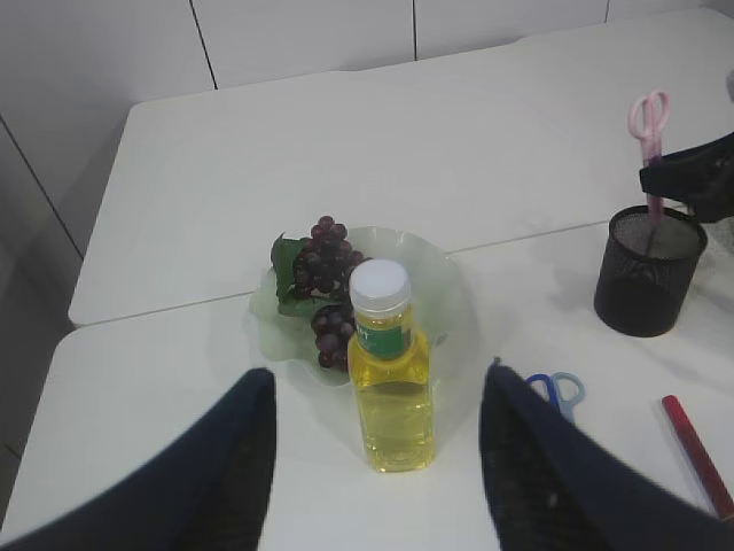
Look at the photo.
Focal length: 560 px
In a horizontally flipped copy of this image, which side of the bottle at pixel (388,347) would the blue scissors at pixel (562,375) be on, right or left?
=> left
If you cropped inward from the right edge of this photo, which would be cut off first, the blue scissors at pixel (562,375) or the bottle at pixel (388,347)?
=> the blue scissors
